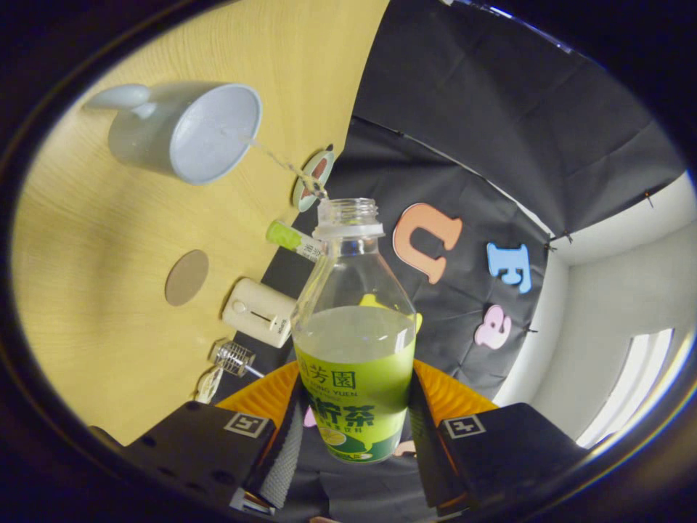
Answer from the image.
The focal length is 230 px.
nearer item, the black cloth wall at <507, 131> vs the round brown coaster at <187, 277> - The round brown coaster.
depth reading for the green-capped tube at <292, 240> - 513 mm.
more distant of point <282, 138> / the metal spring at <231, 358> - The metal spring at <231, 358>.
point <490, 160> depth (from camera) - 779 mm.
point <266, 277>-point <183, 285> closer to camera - Point <183, 285>.
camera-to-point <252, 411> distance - 74 mm.
